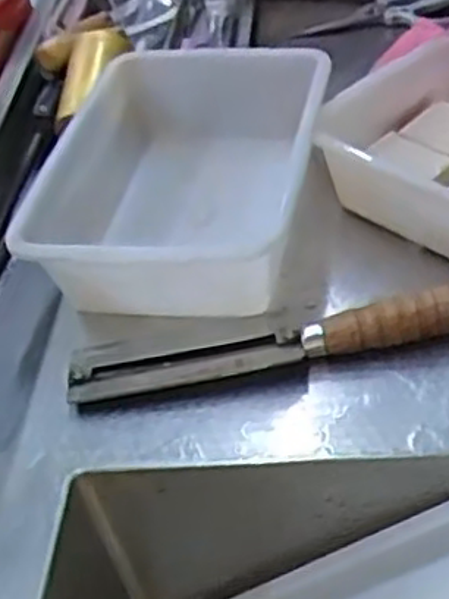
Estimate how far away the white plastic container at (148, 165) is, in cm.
70.2
